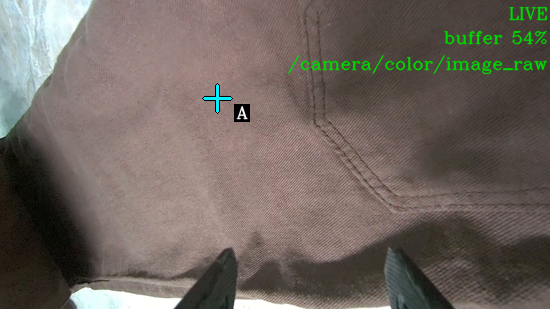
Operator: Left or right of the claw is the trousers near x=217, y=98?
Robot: Left
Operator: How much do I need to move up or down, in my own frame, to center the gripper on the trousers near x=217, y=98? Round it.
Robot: 0.03 m up
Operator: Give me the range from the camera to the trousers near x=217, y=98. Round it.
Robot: 0.16 m
